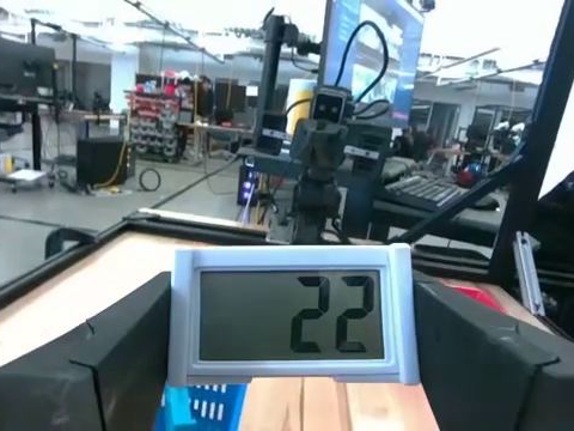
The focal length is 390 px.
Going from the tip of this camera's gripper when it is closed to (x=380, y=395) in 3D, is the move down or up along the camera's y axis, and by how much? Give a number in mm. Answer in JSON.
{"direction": "down", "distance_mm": 160}

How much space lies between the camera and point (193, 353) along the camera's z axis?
0.296 ft

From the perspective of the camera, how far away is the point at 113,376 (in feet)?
0.200

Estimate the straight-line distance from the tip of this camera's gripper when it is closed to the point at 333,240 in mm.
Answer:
693

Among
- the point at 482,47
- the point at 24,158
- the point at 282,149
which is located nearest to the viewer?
the point at 282,149

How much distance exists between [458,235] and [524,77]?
455.7 centimetres

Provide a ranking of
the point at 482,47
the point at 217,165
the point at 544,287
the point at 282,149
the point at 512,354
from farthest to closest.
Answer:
1. the point at 217,165
2. the point at 482,47
3. the point at 282,149
4. the point at 544,287
5. the point at 512,354

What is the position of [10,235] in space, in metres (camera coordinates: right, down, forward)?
(-2.007, 0.142, 2.627)

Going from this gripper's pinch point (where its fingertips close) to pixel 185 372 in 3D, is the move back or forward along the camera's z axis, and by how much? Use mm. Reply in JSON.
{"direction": "back", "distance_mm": 21}

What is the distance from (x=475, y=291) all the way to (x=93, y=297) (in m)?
0.524

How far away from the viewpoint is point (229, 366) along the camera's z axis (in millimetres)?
91

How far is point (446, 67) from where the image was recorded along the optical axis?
442.0 centimetres

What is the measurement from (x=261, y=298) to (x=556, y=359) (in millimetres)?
58

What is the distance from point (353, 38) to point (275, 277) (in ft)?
3.517

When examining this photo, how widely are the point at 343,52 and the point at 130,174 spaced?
3.957 meters

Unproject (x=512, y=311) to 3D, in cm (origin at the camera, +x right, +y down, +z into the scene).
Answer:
(35.7, 15.3, 64.2)

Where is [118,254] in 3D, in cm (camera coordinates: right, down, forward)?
(-28.6, 6.6, 63.6)

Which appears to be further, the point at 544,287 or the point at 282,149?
the point at 282,149

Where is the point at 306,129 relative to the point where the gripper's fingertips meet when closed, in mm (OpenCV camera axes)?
(25, -138, 429)

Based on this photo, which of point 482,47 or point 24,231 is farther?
point 482,47

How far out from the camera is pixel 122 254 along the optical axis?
63.7cm

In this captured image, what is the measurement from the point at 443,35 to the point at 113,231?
15.042 ft

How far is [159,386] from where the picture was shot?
0.084 meters

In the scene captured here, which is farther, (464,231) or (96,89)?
(96,89)

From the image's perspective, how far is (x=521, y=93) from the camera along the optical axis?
4659mm

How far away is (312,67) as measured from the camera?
125.9cm

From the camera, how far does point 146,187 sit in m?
4.381
